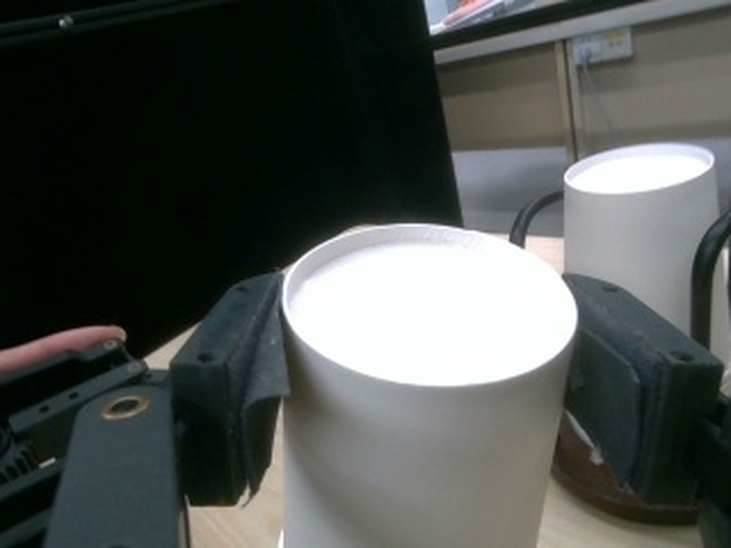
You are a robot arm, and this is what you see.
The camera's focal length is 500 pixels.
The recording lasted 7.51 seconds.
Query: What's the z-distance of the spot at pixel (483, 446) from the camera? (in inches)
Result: Approx. 3 inches.
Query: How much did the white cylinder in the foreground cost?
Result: Can't tell from the photo.
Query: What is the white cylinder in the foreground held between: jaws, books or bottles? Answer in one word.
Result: Jaws
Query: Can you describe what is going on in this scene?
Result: A dark two-jawed gripper holds a white, cup-like cylinder above a light wooden surface. A similar white cylinder stands at the right beside curved black arms and a brown round base, and a large black panel fills the upper left. A fingertip shows at the left edge, and a beige partition with an outlet is in the background.
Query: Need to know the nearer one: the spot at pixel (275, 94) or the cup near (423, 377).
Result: The cup near (423, 377).
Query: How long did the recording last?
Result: The recording lasted 7.51 seconds.
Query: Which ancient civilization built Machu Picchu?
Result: Machu Picchu was built by the Inca in the 15th century.
